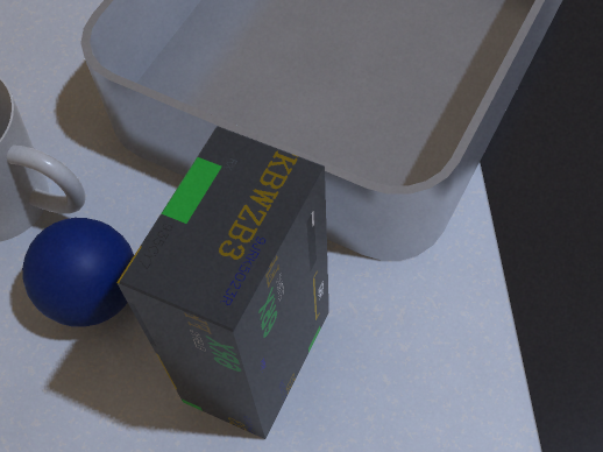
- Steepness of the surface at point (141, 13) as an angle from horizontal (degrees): 90
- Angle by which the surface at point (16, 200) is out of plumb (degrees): 5
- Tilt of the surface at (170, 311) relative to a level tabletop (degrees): 89
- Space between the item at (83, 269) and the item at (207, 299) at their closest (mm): 46
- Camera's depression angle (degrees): 59
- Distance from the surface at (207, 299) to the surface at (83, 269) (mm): 131
